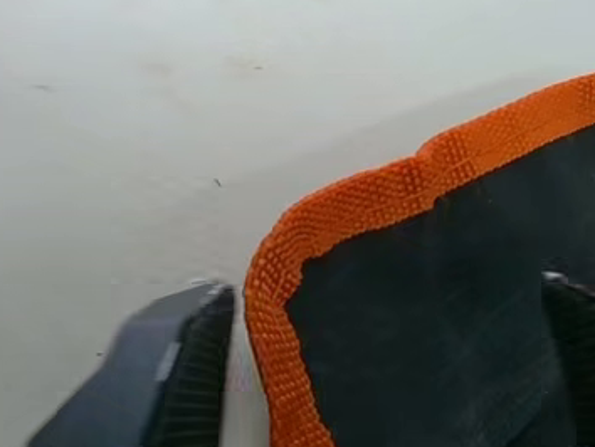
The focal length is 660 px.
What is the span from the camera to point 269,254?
97 mm

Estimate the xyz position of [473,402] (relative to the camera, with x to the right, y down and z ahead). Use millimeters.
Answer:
(28, 29, 104)

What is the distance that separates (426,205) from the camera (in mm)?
114

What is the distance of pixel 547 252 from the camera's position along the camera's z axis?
0.401ft

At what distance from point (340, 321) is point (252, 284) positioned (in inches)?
0.61

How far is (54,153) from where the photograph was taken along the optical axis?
0.141 meters

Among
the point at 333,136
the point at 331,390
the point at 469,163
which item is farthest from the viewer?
the point at 333,136

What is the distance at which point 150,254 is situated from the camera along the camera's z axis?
130 mm

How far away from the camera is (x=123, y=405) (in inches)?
2.38

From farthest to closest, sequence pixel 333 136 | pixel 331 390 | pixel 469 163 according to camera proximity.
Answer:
pixel 333 136
pixel 469 163
pixel 331 390

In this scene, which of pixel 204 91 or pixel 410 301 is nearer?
pixel 410 301

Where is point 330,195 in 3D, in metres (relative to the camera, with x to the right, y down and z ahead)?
(0.005, -0.004, 0.104)

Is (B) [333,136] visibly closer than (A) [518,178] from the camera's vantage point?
No

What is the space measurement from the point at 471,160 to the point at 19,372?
0.281 feet

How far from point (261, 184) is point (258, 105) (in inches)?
1.01

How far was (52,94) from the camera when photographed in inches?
6.00

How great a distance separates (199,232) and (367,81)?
6.9cm

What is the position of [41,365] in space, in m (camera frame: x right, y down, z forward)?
(-0.043, 0.024, 0.110)

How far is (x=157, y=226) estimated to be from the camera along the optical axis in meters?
0.135

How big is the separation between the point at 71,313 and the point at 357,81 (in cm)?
9.7

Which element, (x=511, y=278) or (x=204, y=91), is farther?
(x=204, y=91)

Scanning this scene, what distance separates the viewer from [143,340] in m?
0.069

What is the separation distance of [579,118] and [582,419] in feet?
0.243
